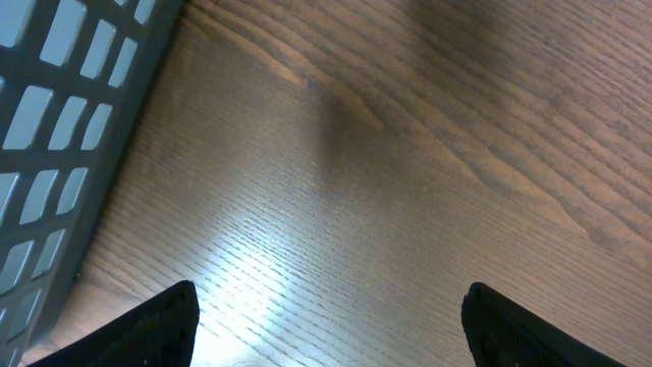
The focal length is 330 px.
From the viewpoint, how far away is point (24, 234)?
6.00 inches

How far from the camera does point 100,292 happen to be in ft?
0.753

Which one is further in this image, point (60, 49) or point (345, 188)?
point (345, 188)

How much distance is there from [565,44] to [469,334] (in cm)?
22.4

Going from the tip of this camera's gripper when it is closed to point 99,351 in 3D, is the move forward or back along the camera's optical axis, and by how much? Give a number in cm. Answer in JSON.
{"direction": "back", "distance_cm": 3.5}

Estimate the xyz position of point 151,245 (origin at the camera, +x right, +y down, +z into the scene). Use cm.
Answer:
(-12.3, 4.2, 22.8)

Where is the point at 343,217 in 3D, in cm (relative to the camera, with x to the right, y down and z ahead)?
(1.0, 2.3, 22.7)

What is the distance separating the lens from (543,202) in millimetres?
226

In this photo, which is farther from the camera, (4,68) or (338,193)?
(338,193)

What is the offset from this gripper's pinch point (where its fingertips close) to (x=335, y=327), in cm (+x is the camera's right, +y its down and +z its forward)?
(0.6, 6.6, 13.5)

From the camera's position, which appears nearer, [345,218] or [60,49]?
[60,49]

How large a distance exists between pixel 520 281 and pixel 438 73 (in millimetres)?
154

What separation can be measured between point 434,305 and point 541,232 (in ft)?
0.293

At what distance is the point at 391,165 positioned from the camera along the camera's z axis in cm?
22.5

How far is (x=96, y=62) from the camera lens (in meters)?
0.151

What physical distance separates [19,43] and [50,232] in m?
0.104

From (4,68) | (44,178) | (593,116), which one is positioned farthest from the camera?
(593,116)

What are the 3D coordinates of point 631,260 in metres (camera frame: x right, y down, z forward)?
(0.210, 0.053, 0.227)

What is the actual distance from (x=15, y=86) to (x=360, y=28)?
0.183 metres

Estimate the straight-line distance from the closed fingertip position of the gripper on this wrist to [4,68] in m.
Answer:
0.129

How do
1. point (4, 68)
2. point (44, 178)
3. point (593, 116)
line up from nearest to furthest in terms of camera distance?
point (4, 68), point (44, 178), point (593, 116)

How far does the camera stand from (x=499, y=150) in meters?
0.225

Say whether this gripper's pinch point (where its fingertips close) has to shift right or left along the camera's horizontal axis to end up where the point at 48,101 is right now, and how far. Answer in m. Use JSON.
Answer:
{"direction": "left", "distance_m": 0.113}

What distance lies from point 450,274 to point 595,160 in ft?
0.414

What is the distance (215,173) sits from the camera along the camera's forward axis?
0.226 metres

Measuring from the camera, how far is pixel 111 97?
17.5 centimetres

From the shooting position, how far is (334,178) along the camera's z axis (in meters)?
0.226
